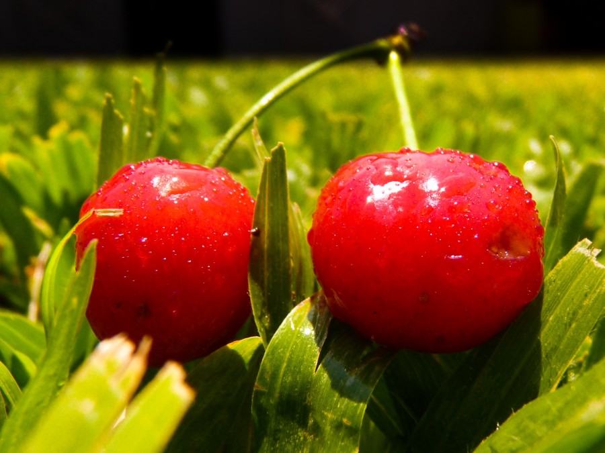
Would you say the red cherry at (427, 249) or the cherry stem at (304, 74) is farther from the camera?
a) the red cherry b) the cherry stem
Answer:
b
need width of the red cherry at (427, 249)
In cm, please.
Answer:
2.1 cm
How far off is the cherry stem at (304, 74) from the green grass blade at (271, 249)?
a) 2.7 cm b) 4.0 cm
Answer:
a
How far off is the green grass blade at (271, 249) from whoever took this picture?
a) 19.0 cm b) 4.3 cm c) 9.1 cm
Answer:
c
